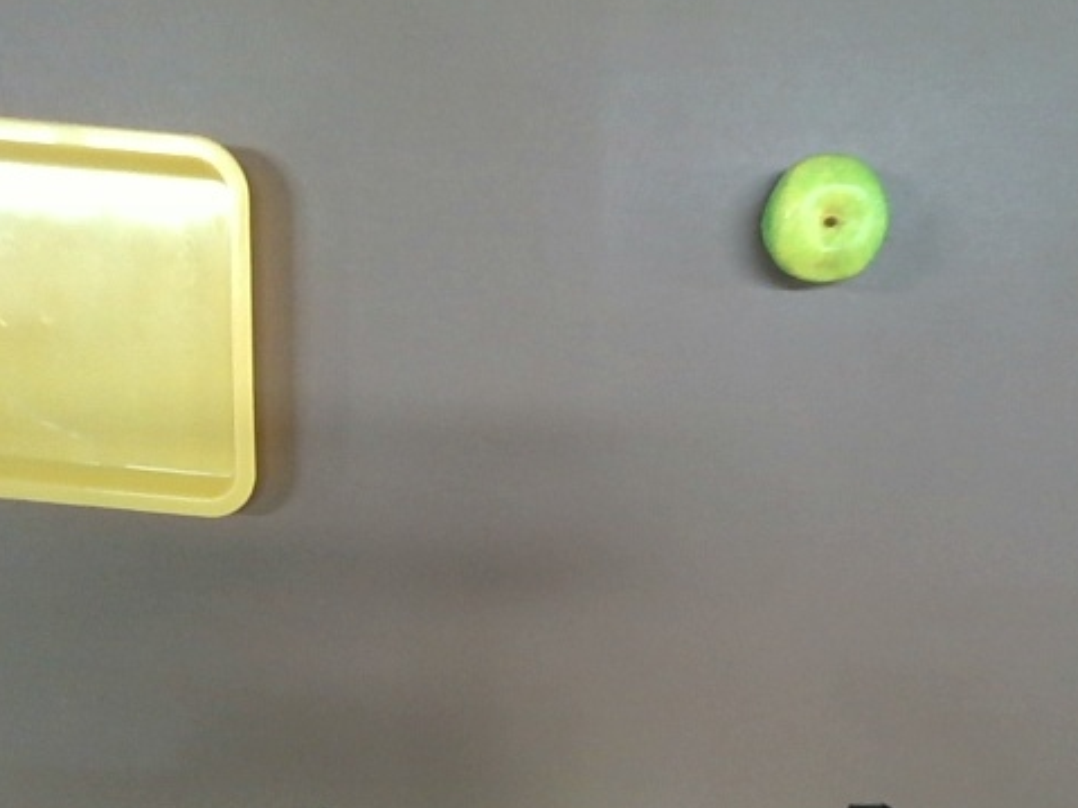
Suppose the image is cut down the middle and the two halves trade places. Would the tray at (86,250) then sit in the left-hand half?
no
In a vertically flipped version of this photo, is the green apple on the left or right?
right
